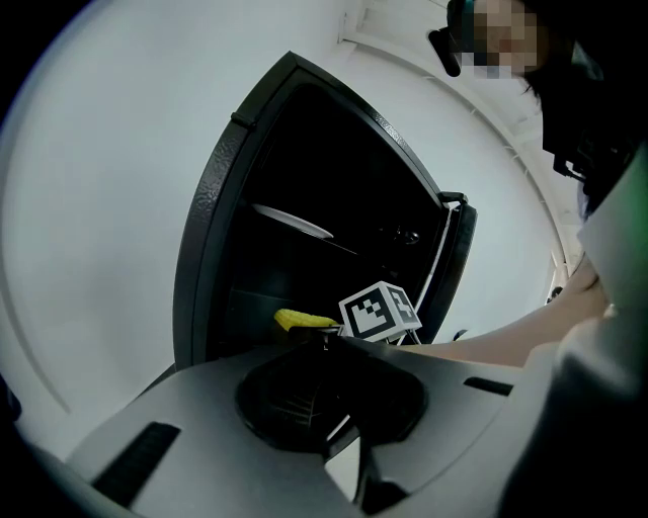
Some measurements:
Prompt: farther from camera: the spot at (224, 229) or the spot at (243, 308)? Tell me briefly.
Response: The farther one is the spot at (243, 308).

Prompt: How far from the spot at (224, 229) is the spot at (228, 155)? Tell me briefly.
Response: Around 58 mm, point to point.

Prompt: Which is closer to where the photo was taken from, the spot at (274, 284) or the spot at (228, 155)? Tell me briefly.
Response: The spot at (228, 155).

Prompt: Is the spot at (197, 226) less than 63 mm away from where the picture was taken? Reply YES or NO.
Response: NO.

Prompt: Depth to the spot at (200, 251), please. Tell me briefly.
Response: Depth: 101 mm.

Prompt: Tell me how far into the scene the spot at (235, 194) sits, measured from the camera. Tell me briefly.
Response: About 104 mm from the camera.

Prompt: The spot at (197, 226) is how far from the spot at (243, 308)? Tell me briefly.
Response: About 378 mm apart.

